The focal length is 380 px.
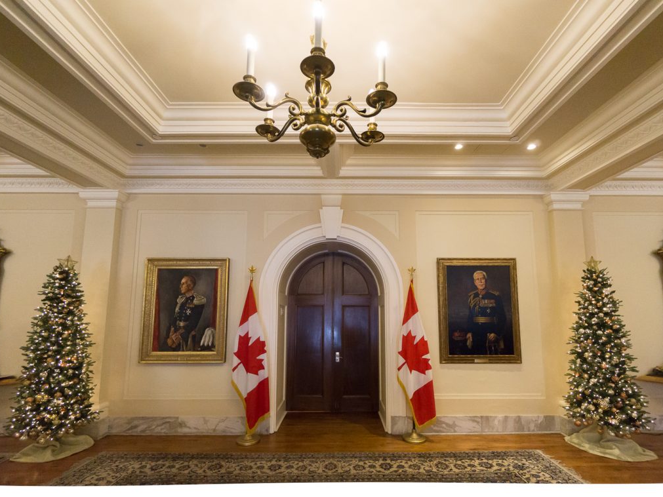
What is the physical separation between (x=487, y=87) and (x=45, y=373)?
6.16m

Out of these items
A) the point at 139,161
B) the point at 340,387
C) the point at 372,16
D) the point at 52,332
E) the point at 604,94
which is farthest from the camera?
the point at 340,387

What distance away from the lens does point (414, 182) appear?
5.82 metres

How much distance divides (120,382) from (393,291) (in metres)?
4.18

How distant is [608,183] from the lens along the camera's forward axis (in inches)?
231

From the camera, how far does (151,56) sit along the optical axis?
3743mm

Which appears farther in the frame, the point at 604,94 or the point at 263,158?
the point at 263,158

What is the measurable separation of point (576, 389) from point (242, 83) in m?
5.29

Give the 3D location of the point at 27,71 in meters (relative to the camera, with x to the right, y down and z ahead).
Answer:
(-2.79, -1.62, 3.44)

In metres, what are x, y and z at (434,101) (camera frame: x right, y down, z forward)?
(1.24, -1.78, 4.55)

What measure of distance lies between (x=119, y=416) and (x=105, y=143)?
12.5ft

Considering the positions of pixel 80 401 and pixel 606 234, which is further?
pixel 606 234

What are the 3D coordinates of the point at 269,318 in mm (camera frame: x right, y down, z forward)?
(-920, 1031, 5554)

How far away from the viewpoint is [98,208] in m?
5.68

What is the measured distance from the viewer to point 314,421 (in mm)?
6043

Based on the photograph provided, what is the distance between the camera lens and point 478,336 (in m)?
5.54

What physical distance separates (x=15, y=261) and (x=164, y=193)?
2.47 m

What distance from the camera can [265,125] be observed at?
2552 mm

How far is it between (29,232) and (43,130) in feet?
8.15

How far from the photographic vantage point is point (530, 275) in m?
5.71

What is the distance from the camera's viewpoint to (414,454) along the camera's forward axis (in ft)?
15.1

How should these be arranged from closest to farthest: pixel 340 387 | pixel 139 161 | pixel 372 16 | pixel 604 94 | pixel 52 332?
1. pixel 372 16
2. pixel 604 94
3. pixel 52 332
4. pixel 139 161
5. pixel 340 387

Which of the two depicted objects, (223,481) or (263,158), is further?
(263,158)
